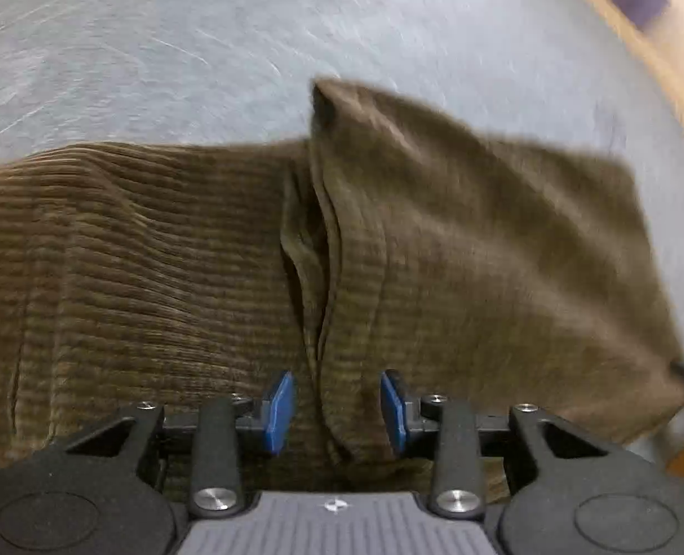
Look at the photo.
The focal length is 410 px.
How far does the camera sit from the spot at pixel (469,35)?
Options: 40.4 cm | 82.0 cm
40.4 cm
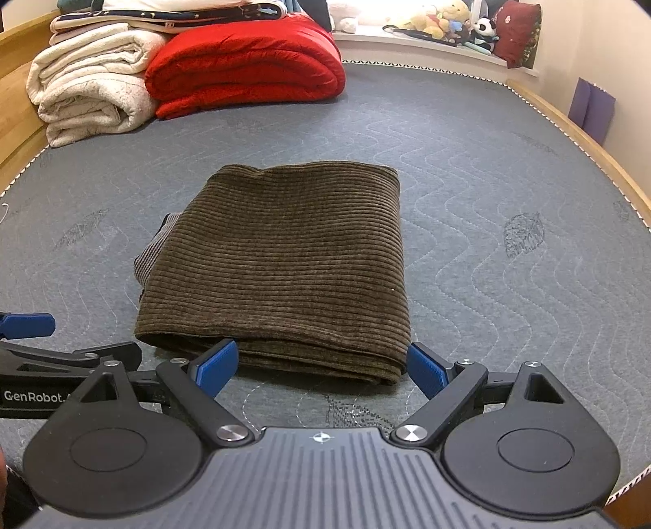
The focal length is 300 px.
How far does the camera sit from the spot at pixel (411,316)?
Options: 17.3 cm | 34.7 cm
34.7 cm
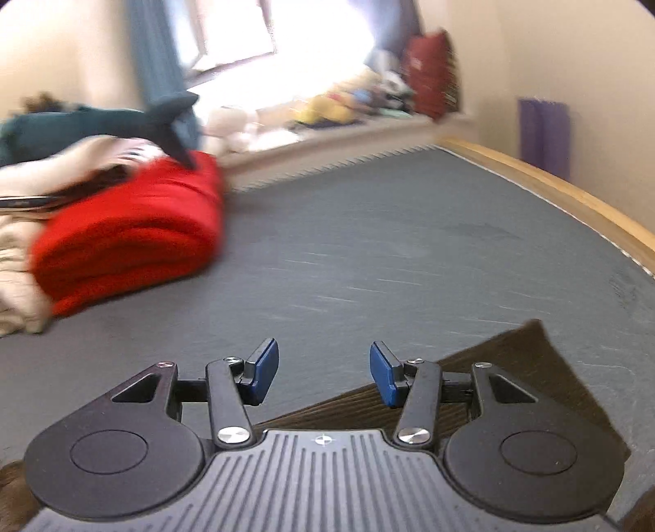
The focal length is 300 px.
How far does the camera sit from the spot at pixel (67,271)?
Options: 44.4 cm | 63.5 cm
63.5 cm
